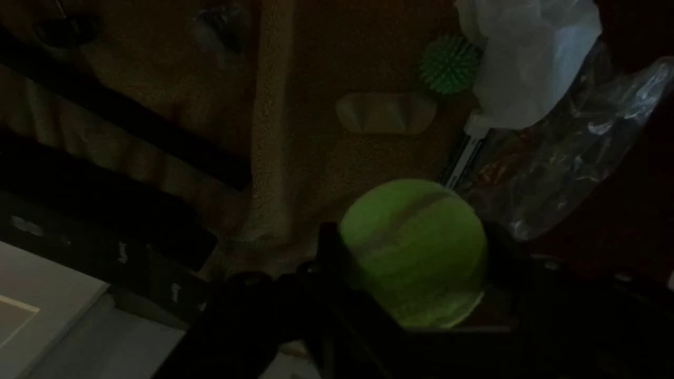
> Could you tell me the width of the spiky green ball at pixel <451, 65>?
4.0 centimetres
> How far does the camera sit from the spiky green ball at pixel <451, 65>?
25.4 centimetres
